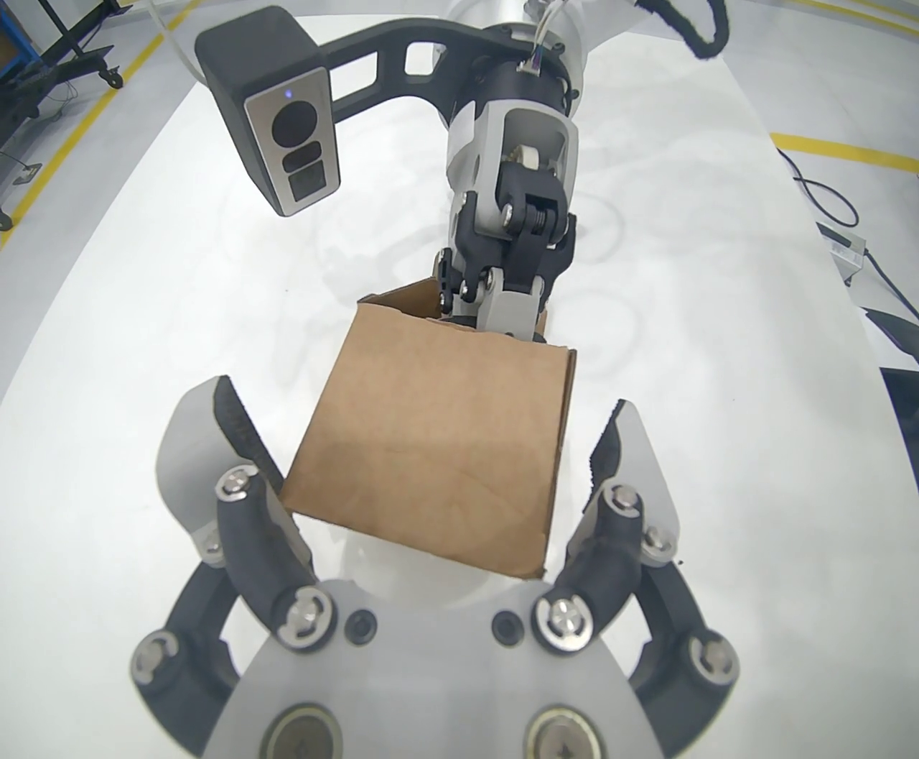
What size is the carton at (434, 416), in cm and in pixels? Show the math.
Physical size: about 8.1 cm
Endpoints: (326, 384), (559, 455)
Size in the image = sqrt((559 - 326)^2 + (455 - 384)^2) = 244 px
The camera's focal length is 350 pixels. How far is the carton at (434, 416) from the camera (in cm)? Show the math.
Depth = focal length * physical size / size in the image = 350 * 8.1 / 244 = 11.6 cm
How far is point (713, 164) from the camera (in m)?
0.284
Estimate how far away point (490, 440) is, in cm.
11.0
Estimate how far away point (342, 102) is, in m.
0.146
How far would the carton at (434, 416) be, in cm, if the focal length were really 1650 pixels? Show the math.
Depth = focal length * physical size / size in the image = 1650 * 8.1 / 244 = 54.8 cm
